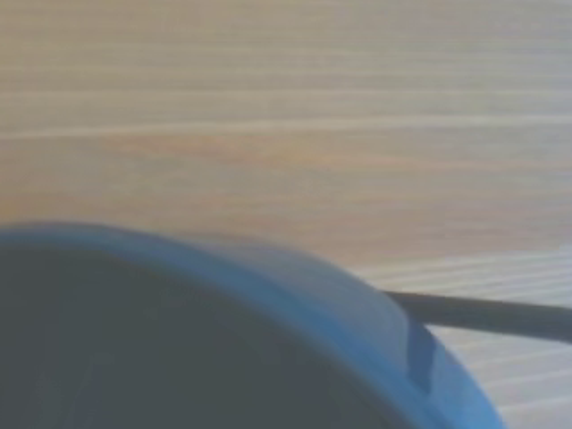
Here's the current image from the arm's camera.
Operator: Does the camera see the point at (88, 38) from a shorter distance than the point at (460, 202)?
Robot: yes
Operator: What's the depth of the point at (324, 63) in this frame? Report lengths in inches. No need to be exact.
Robot: ~11 inches
Operator: depth of the point at (517, 186)
Report lengths in inches. No need to be exact.
Robot: ~12 inches
Operator: In terms of depth, which comes first from the camera: the point at (546, 256) or the point at (140, 145)?
Robot: the point at (140, 145)
Operator: the depth at the point at (134, 179)? Report lengths in inches. No need to be exact.
Robot: ~10 inches
Operator: How much is the distance from the point at (324, 63) to the point at (460, 202)? Report lengths in inches. No need to be exact.
Robot: ~2 inches
